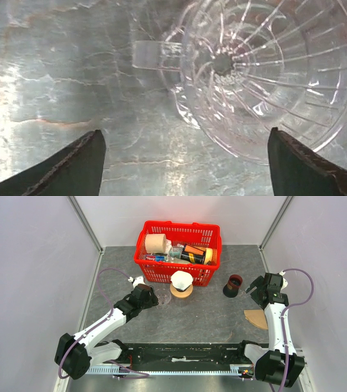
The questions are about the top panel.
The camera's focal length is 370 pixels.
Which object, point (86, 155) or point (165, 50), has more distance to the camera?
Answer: Point (165, 50)
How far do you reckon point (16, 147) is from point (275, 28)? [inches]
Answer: 7.2 inches
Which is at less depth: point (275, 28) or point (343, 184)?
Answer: Point (343, 184)
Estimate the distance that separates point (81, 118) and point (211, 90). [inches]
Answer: 3.6 inches
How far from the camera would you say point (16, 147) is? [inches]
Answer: 9.4 inches
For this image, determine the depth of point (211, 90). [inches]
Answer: 10.4 inches
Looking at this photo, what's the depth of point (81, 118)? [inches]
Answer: 9.7 inches
